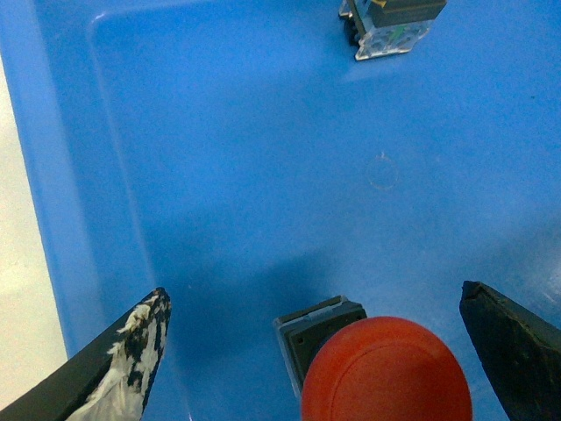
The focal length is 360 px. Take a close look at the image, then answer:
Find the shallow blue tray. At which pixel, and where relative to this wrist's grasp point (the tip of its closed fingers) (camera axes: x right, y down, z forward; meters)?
(220, 175), offset (-0.039, -0.042, 0.052)

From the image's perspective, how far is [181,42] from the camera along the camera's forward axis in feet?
0.539

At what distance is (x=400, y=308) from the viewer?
153 mm

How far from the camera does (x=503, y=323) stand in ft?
0.279

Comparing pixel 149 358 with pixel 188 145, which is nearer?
pixel 149 358

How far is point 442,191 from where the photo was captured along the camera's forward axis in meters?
0.172

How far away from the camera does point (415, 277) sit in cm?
15.8

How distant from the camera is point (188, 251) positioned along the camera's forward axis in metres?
0.142

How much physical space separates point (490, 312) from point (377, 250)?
7.0 centimetres

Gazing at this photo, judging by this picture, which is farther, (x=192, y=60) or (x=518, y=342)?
(x=192, y=60)

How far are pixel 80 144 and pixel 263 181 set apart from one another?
0.072m

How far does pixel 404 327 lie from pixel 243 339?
7.7cm

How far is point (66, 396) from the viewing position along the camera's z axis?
0.062m

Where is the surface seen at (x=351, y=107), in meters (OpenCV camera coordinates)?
(0.030, -0.055, 0.173)

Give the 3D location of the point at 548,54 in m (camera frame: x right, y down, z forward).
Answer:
(0.151, -0.097, 0.208)

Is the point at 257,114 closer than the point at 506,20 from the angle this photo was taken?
Yes

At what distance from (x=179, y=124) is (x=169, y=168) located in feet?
0.070

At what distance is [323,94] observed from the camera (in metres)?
0.172

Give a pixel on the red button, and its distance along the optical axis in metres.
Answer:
[386, 369], 0.074 metres
